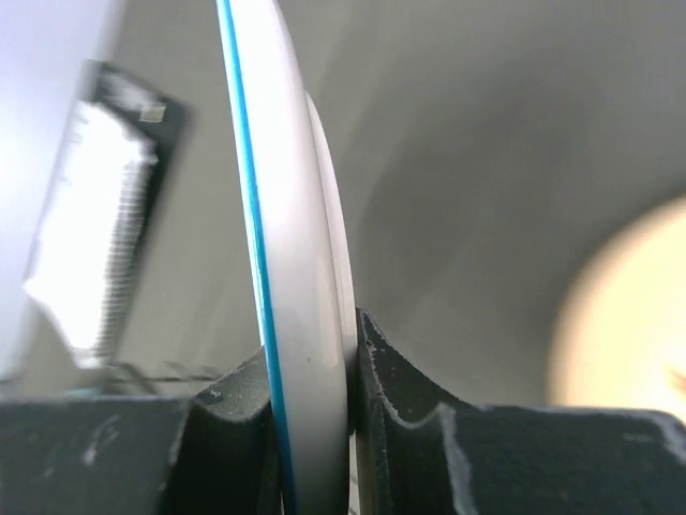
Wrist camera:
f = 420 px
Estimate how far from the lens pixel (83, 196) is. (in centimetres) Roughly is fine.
roughly 47 centimetres

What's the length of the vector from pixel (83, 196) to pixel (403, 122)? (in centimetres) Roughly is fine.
roughly 39 centimetres

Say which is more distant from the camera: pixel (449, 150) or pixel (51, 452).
pixel (449, 150)

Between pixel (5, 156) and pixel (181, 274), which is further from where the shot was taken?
pixel (5, 156)

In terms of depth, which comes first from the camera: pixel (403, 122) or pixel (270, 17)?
pixel (270, 17)

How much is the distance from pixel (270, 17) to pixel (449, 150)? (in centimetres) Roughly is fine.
roughly 21 centimetres

